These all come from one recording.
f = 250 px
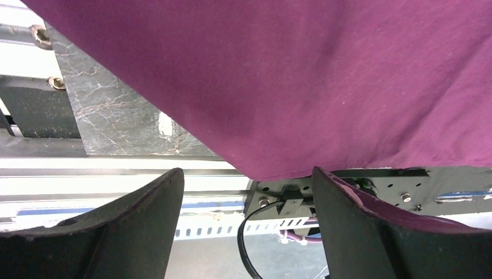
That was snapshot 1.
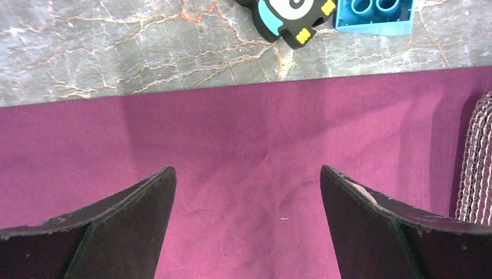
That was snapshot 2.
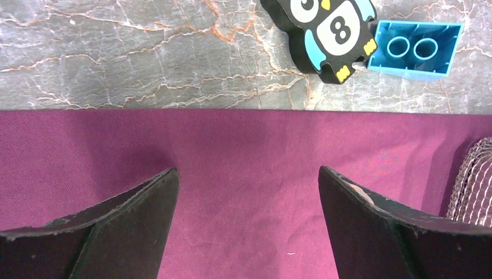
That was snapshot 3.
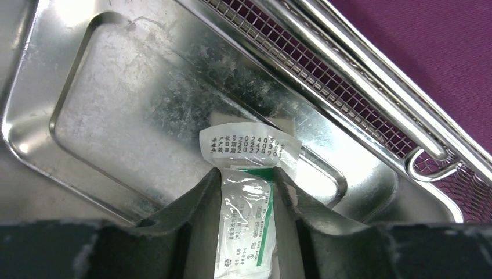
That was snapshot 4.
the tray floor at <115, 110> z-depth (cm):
14.6
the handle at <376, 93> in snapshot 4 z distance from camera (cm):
7.6
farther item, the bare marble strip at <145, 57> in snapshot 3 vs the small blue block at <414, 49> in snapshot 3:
small blue block
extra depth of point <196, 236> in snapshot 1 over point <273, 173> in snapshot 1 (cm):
6.5
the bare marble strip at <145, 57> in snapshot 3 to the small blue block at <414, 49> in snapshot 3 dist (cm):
16.7
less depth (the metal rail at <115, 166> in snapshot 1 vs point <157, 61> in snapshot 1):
point <157, 61> in snapshot 1
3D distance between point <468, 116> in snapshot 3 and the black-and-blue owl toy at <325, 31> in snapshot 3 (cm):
19.0
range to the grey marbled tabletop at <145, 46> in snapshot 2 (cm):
16.5
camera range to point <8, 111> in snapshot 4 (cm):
14.7
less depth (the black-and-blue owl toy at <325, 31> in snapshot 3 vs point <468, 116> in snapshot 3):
black-and-blue owl toy at <325, 31> in snapshot 3
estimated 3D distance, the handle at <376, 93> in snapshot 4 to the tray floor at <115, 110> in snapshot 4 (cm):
13.6
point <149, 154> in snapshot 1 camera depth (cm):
18.1
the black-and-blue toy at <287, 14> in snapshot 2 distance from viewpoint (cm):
16.0
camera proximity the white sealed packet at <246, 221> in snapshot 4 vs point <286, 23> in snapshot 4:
point <286, 23> in snapshot 4
